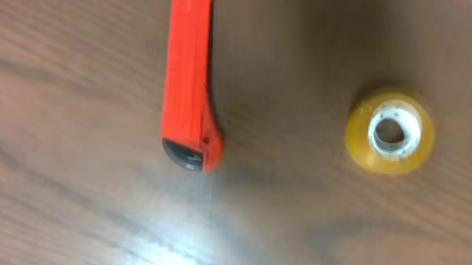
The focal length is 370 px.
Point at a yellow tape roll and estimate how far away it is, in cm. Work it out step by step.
Pixel: (390, 127)
Edge pixels: (357, 164), (421, 105)
Size in pixels = sqrt((421 - 357)**2 + (164 - 105)**2) = 87 px
Physical size ~ 5.8 cm
Distance from the camera = focal length * physical size / size in pixels = 370 * 5.8 / 87 = 24.7 cm
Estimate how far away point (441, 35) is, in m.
0.267
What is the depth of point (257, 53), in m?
0.249
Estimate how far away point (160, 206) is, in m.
0.239
